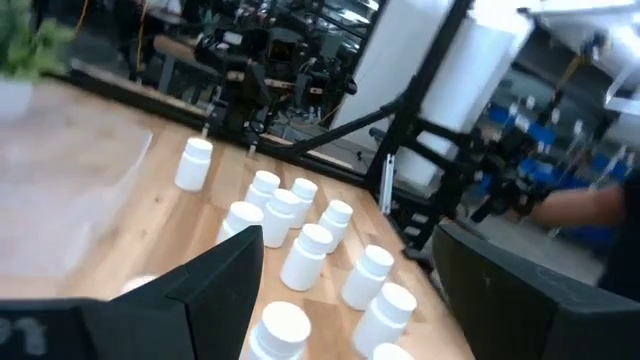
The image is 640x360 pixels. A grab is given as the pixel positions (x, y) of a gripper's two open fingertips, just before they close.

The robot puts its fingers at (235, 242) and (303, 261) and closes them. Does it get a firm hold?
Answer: No

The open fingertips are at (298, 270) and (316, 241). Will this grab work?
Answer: Yes

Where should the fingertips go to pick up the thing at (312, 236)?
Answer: [[284, 242], [331, 266]]

